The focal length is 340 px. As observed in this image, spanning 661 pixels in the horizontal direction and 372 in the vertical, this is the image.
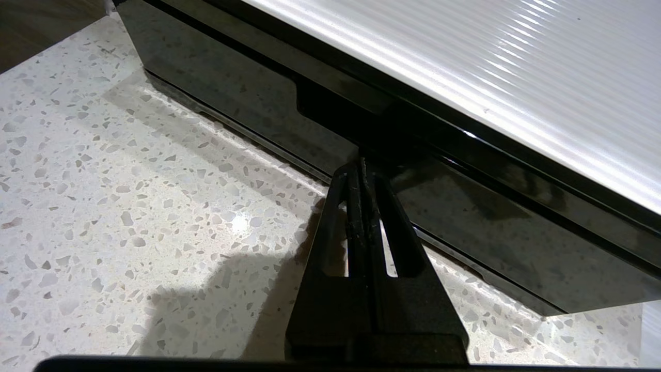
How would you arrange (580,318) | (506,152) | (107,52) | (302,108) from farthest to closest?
(107,52)
(580,318)
(302,108)
(506,152)

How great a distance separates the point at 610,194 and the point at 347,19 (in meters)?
0.093

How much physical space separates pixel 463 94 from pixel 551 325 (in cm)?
11.1

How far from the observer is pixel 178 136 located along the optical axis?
6.32 inches

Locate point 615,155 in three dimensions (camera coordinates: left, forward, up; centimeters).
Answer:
(-8.6, 10.0, 1.1)

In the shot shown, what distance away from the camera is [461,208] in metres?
0.117

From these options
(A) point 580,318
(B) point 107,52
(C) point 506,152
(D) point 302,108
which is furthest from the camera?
(B) point 107,52

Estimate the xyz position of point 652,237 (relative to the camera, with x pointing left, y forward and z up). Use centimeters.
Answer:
(-8.4, 8.7, -1.2)

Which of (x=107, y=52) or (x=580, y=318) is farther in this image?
(x=107, y=52)

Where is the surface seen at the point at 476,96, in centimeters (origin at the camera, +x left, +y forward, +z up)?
(-4.5, 10.3, 2.9)

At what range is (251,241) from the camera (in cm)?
14.1

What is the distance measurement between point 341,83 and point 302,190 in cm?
6.4

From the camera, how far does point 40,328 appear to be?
0.116 m

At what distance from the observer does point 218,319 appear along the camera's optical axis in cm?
12.5

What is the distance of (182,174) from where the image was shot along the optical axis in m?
0.151

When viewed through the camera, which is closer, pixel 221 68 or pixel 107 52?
pixel 221 68

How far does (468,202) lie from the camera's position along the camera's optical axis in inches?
4.42

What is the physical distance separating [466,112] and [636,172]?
0.175 feet

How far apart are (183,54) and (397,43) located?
0.281 ft

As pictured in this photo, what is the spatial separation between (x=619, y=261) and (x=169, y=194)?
0.163 m

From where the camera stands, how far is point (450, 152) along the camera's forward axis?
0.101 meters

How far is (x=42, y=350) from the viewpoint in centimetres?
11.3
